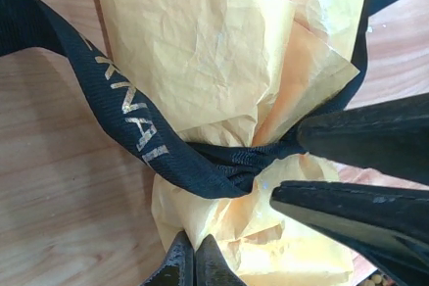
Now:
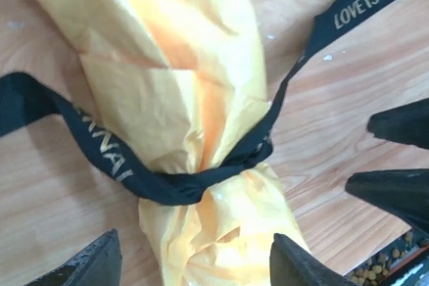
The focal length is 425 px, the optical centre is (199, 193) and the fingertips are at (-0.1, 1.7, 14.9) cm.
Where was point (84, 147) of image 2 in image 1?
[96, 102]
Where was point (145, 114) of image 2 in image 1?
[199, 57]
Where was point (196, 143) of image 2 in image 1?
[262, 109]
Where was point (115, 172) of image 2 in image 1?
[142, 147]
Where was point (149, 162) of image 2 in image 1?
[186, 128]
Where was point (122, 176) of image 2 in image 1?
[153, 154]
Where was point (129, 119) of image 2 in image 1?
[170, 63]
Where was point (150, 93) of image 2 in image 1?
[215, 26]
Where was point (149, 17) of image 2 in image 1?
out of view
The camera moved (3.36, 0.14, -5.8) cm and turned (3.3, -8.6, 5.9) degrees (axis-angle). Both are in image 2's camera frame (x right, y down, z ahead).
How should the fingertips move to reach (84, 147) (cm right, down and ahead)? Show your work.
Same point in image 1: (96, 102)
Lens distortion: small
Corrected for the turn = (96, 102) rotated by (-3.3, 8.6, -5.9) degrees = (155, 137)
Shift in x = 155 - 84 = 71 px
Pixels from centre = 155 - 199 = -44 px
Depth = (focal length · move right - pixels from centre · move ahead) / shift = (425 · 3.36 - (-44) · (-5.8)) / 71 = (1428 - 255.2) / 71 = 1172.8 / 71 = 16.5 cm
Right of the camera = (x - centre x) · depth / focal length = (84 - 199) · 16.5 / 425 = -4.5 cm
Down from the camera = (y - centre y) · depth / focal length = (147 - 193) · 16.5 / 425 = -1.8 cm
Offset = (right, down, depth) - fingertips = (-4.5, -1.8, 16.5) - (-0.1, 1.7, 14.9) = (-4.4, -3.5, 1.6) cm
Is that point where the fingertips would close? no
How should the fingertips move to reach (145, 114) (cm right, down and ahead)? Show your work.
Same point in image 1: (199, 57)
Lens distortion: small
Corrected for the turn = (199, 57) rotated by (-3.3, 8.6, -5.9) degrees = (250, 80)
Shift in x = 250 - 145 = 105 px
Pixels from centre = 250 - 199 = 51 px
Depth = (focal length · move right - pixels from centre · move ahead) / shift = (425 · 3.36 - 51 · (-5.8)) / 105 = (1428 - (-295.8)) / 105 = 1723.8 / 105 = 16.4 cm
Right of the camera = (x - centre x) · depth / focal length = (145 - 199) · 16.4 / 425 = -2.1 cm
Down from the camera = (y - centre y) · depth / focal length = (114 - 193) · 16.4 / 425 = -3.0 cm
Offset = (right, down, depth) - fingertips = (-2.1, -3.0, 16.4) - (-0.1, 1.7, 14.9) = (-2.0, -4.7, 1.5) cm
Is that point where the fingertips would close? no
